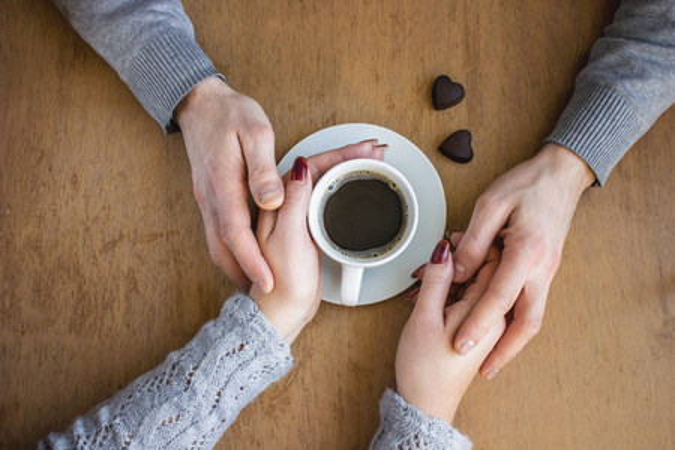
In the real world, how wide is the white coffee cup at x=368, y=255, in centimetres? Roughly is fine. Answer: It measures about 8 cm.
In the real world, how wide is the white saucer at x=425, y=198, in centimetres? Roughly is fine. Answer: It measures about 14 cm.
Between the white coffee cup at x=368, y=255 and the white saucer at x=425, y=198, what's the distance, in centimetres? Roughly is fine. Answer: Straight line: 7 cm.
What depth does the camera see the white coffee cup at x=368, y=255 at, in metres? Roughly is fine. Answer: Around 0.58 m.
